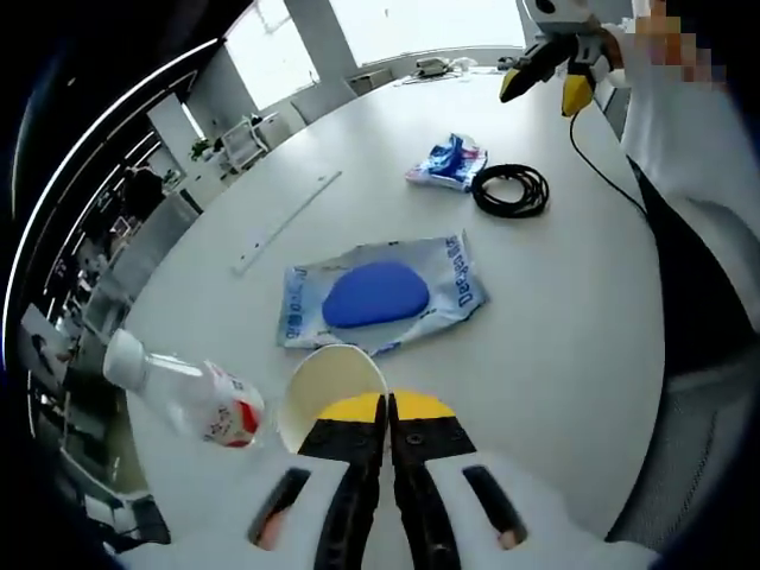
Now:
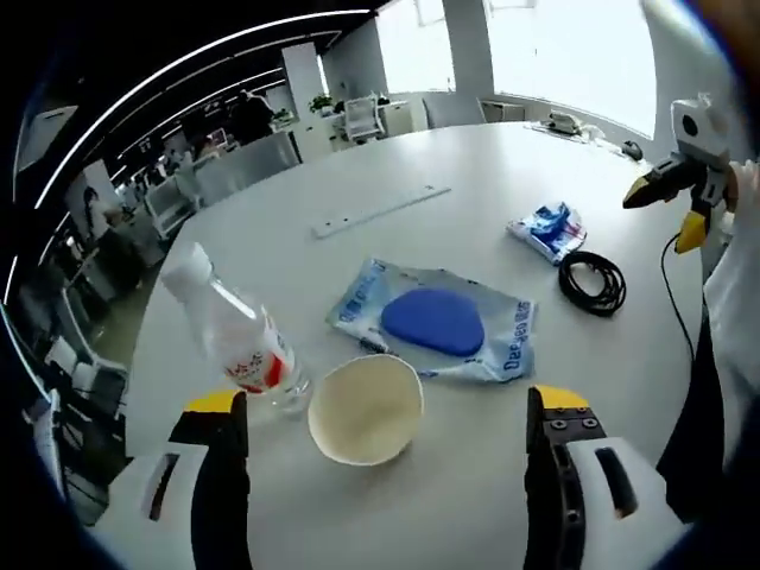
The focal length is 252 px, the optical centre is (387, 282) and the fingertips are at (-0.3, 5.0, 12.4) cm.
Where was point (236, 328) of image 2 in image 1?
[195, 392]
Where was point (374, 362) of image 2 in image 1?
[318, 361]
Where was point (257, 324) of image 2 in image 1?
[206, 379]
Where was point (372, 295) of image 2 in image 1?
[306, 301]
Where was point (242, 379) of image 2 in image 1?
[223, 437]
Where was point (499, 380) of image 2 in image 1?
[461, 319]
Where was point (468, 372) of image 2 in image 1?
[427, 326]
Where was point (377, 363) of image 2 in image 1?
[321, 362]
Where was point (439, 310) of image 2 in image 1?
[374, 283]
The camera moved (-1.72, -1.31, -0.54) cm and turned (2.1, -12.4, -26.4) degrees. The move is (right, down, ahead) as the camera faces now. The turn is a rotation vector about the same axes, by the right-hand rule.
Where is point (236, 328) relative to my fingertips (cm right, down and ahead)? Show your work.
Same point in image 1: (195, 392)
Lens distortion: too large to triangulate
Depth by eye ≈ 13.4 cm
Right of the camera ≈ -9.3 cm
Down from the camera ≈ 2.9 cm
Offset = (right, down, depth) - fingertips = (-9.3, 2.9, 13.4) - (-0.3, 5.0, 12.4) = (-9.0, -2.1, 1.0) cm
Would closing now pinch that exact spot? no
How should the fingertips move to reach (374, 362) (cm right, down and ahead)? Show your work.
Same point in image 1: (318, 361)
Lens distortion: too large to triangulate
Depth by eye ≈ 15.5 cm
Right of the camera ≈ -0.8 cm
Down from the camera ≈ 5.1 cm
Offset = (right, down, depth) - fingertips = (-0.8, 5.1, 15.5) - (-0.3, 5.0, 12.4) = (-0.5, 0.1, 3.1) cm
Would closing now pinch that exact spot? no
